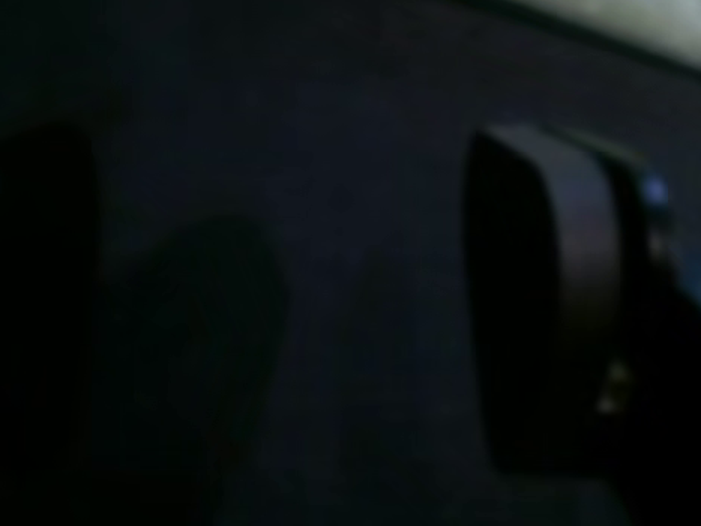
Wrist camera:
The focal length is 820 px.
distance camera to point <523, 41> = 17.8 centimetres.
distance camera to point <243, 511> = 14.2 centimetres.
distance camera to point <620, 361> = 8.4 centimetres.
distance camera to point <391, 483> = 15.7 centimetres.
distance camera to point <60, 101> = 12.5 centimetres.
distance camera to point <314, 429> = 14.9 centimetres.
